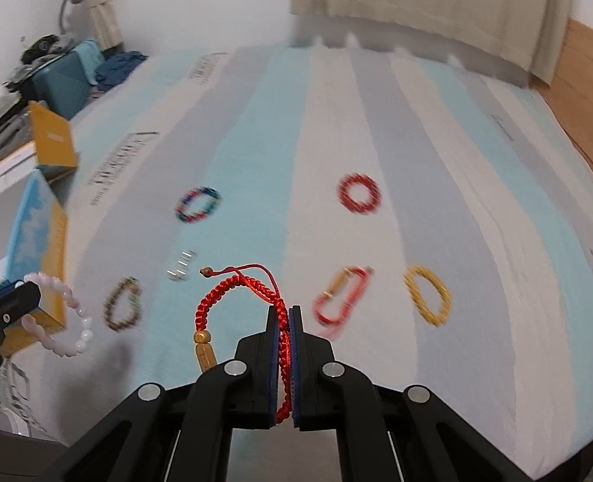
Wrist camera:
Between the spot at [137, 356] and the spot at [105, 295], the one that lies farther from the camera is the spot at [105, 295].
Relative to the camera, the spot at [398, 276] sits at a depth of 30.3 centimeters.
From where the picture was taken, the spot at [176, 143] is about 49.9 centimeters away.
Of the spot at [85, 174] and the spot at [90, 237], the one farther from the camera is the spot at [85, 174].
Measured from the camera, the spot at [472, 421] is 19.4 centimeters away.
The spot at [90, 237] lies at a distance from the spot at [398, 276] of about 43.6 centimeters.
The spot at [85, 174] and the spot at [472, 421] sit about 76.1 centimeters from each other.
